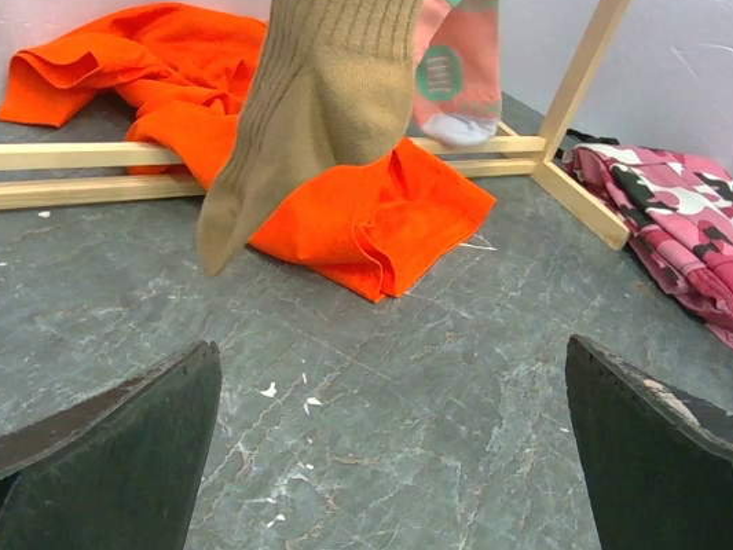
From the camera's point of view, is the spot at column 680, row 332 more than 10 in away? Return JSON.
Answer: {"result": true}
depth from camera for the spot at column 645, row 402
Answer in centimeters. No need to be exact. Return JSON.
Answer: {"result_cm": 10}
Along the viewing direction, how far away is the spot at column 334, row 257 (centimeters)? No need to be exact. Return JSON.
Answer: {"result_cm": 41}
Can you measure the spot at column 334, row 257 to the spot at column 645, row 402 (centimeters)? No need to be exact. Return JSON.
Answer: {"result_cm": 32}
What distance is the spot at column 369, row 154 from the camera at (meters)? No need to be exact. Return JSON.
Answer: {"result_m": 0.27}
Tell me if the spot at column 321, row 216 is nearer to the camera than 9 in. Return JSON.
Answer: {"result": false}
